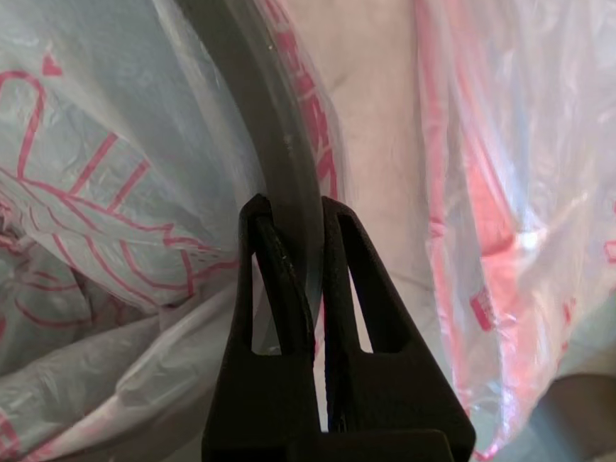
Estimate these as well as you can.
**Question:** What distance separates the spot at pixel (481, 81) from the camera (mm)? Roughly is fine. Reply in plain English.
**Answer:** Somewhere near 289 mm.

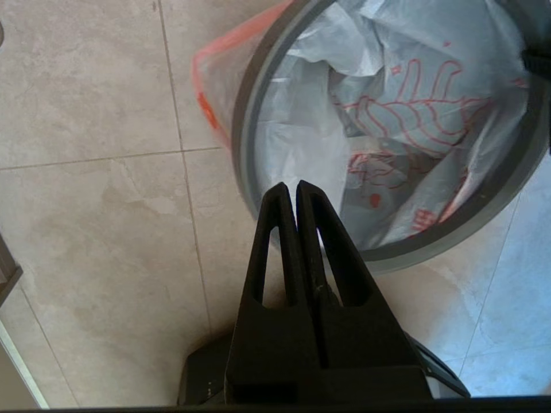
**Question:** What distance separates the spot at pixel (430, 132) from the camera (mm)? Roughly is fine. Reply in plain English.
**Answer:** Somewhere near 326 mm.

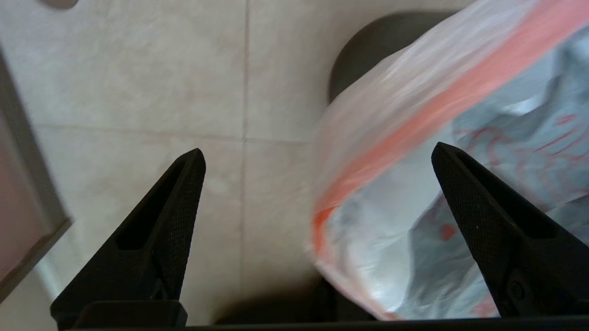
**Question:** What distance separates the bin located at (368, 50) from the camera (mm)? Roughly is fine. Reply in plain English.
**Answer:** Somewhere near 389 mm.

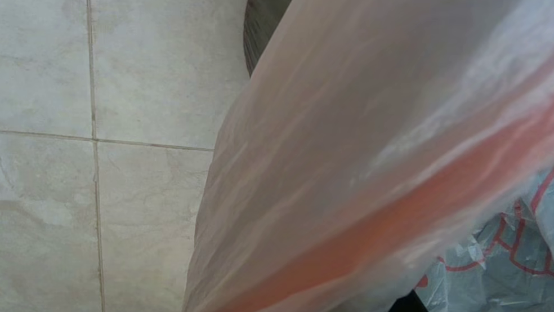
**Question:** What distance separates the bin located at (254, 27) from the camera (mm)? Roughly is fine. Reply in plain English.
**Answer:** Somewhere near 295 mm.

